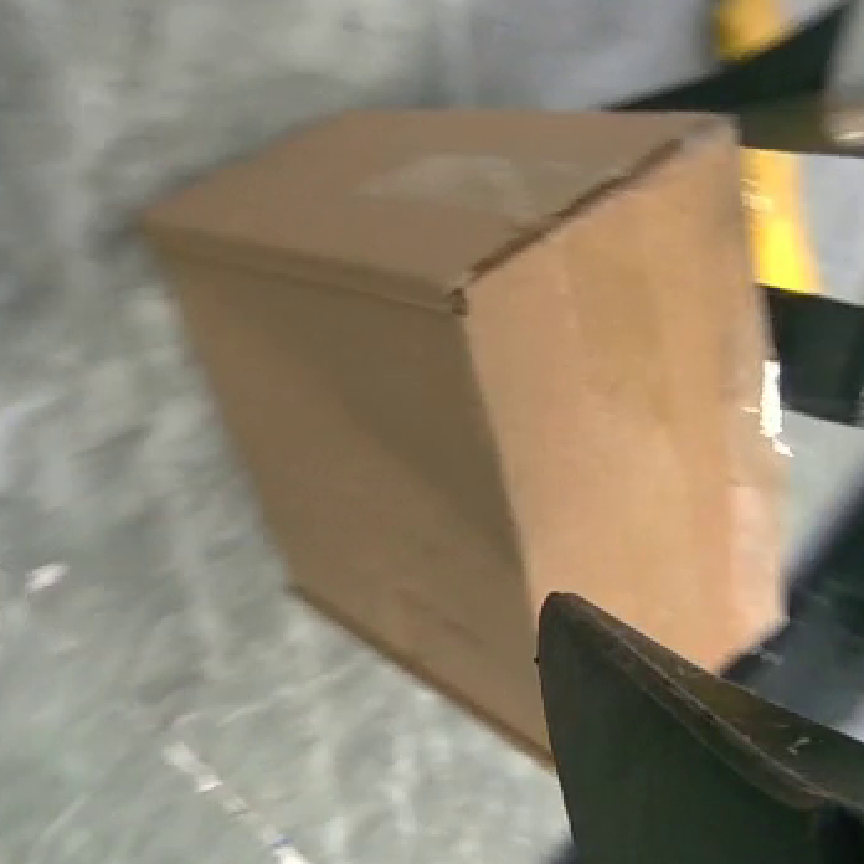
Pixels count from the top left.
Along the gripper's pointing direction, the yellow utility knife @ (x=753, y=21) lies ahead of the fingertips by 0.218m.
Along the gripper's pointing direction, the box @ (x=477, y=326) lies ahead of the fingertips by 0.024m.
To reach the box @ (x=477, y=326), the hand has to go right.
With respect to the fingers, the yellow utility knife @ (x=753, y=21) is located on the right.
